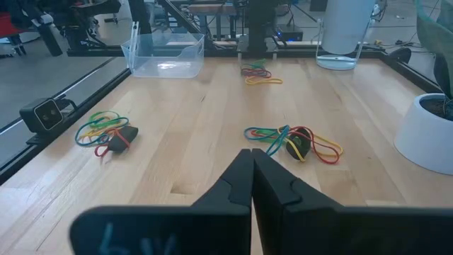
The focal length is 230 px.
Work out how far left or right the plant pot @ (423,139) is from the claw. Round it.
10 inches right.
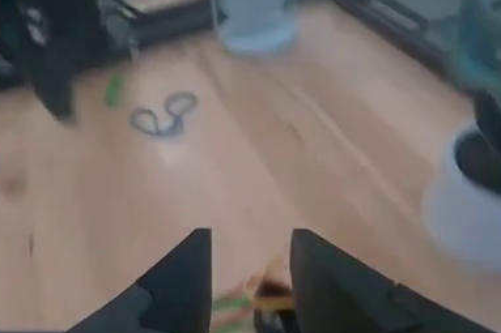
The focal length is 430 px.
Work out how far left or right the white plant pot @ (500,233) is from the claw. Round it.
8 inches right.
